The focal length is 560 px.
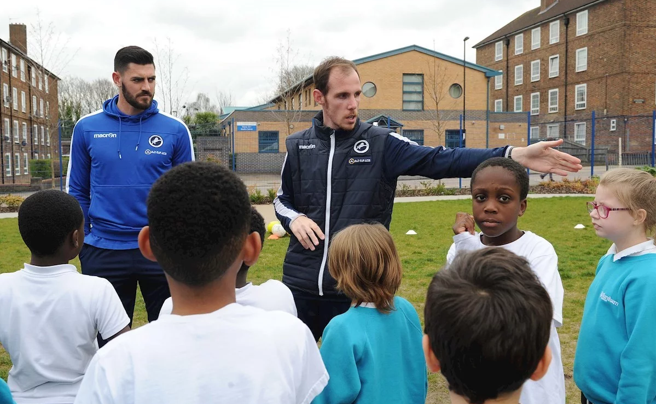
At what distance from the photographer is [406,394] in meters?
2.45

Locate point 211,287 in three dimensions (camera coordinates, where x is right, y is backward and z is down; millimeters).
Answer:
(-339, -1602, 248)

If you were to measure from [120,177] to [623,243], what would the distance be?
10.3 ft

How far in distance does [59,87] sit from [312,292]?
57309 mm

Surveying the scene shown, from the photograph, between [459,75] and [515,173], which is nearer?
[515,173]

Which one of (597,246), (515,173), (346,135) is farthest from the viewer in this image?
(597,246)

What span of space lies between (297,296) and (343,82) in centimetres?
139

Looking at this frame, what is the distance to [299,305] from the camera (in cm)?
356

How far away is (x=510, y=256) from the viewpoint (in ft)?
5.08

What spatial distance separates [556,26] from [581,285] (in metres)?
48.3

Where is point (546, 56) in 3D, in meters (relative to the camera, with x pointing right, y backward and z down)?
(19.68, -50.99, -13.10)

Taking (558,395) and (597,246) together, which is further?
(597,246)

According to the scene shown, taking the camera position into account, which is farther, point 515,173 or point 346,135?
point 346,135

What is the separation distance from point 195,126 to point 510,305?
70.3 ft

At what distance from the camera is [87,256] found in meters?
3.84

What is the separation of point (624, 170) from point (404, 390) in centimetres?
160

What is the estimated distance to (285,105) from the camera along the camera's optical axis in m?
32.8

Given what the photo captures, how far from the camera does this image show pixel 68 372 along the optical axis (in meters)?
2.49

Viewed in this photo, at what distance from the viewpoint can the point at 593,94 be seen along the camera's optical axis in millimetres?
46410

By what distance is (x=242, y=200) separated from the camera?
5.40ft

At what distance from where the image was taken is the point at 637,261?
2.63 m

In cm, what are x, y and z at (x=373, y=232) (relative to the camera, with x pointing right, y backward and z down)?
(21, -257, 14)

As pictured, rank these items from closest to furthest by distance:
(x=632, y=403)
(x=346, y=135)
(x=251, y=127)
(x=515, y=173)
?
(x=632, y=403), (x=515, y=173), (x=346, y=135), (x=251, y=127)
